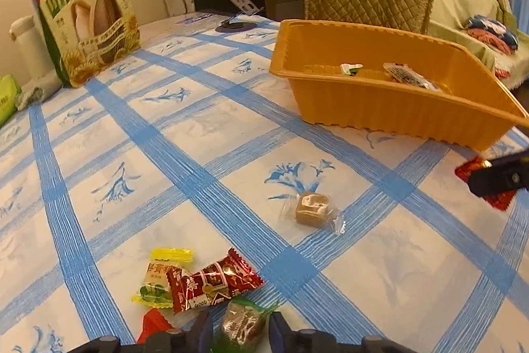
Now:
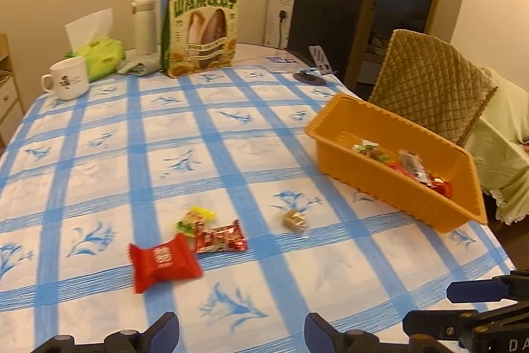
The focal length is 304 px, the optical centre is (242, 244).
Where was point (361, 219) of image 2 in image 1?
[395, 169]
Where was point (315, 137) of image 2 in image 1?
[287, 74]
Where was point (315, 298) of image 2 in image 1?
[398, 323]
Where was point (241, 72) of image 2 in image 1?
[155, 48]
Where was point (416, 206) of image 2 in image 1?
[448, 127]
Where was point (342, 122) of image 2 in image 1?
[301, 54]
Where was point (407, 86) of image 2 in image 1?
[340, 3]
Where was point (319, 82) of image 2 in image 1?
[247, 26]
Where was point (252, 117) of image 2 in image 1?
[186, 89]
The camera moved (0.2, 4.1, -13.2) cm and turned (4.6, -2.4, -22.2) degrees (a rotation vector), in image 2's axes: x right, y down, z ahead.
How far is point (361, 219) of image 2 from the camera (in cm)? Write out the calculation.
Same point in image 1: (395, 169)
Lens distortion: too large to triangulate
Depth ≈ 36.1 cm
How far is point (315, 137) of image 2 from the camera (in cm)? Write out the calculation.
Same point in image 1: (287, 74)
Lens distortion: too large to triangulate
Depth ≈ 35.3 cm
